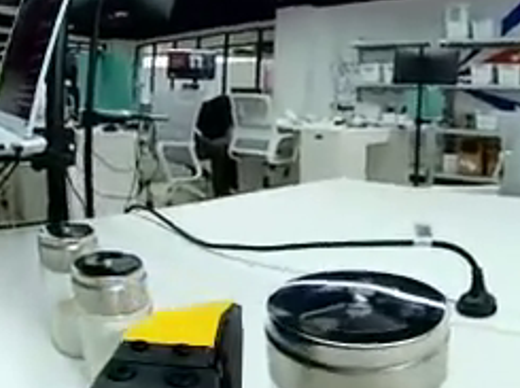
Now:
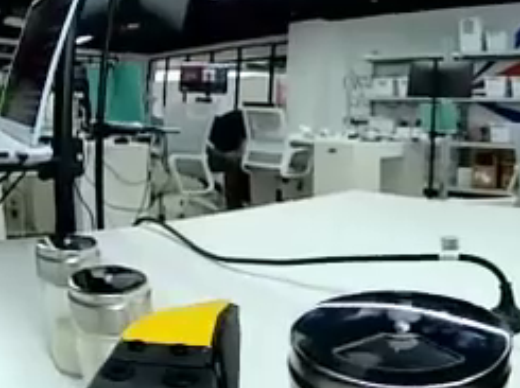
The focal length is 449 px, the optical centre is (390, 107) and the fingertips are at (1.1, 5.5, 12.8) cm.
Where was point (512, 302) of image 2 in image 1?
[482, 287]
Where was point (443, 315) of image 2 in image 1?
[394, 292]
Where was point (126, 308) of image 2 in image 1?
[124, 290]
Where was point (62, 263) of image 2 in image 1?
[63, 251]
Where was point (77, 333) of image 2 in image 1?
[79, 314]
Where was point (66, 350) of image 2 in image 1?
[68, 332]
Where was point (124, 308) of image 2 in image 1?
[122, 290]
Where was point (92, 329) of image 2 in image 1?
[92, 310]
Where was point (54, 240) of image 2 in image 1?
[51, 229]
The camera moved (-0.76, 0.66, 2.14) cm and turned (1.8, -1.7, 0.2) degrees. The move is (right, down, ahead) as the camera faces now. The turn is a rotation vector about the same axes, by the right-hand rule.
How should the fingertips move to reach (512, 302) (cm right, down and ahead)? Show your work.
Match in image 1: (482, 287)
Lens distortion: too large to triangulate
Depth by eye ≈ 33.6 cm
Right of the camera ≈ 10.1 cm
Down from the camera ≈ 16.1 cm
Offset = (right, down, depth) − fingertips = (10.1, 16.1, 33.6) − (1.1, 5.5, 12.8) = (9.0, 10.6, 20.8) cm
Between the fingers? no
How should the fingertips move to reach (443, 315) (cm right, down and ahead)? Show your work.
Match in image 1: (394, 292)
Lens distortion: too large to triangulate
Depth by eye ≈ 10.6 cm
Right of the camera ≈ 1.4 cm
Down from the camera ≈ 5.4 cm
Offset = (right, down, depth) − fingertips = (1.4, 5.4, 10.6) − (1.1, 5.5, 12.8) = (0.3, -0.1, -2.2) cm
Between the fingers? yes
